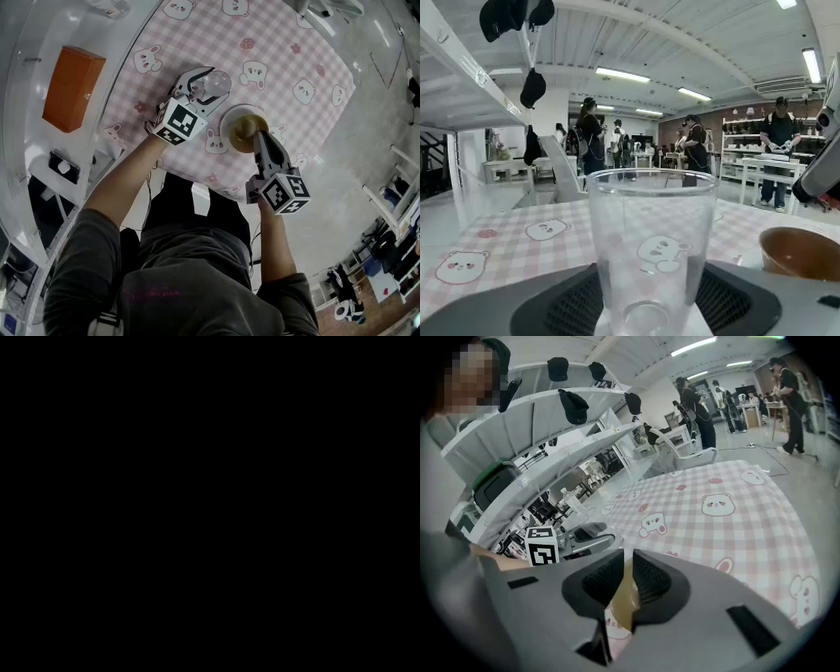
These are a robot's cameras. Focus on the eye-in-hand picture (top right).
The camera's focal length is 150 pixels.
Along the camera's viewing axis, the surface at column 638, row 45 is 262.7 cm out.
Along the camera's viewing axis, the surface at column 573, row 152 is 190.5 cm out.
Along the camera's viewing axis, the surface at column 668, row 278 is 6.6 cm out.
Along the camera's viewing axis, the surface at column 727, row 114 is 419.9 cm out.
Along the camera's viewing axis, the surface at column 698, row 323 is 8.6 cm out.
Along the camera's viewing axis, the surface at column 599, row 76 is 376.1 cm out.
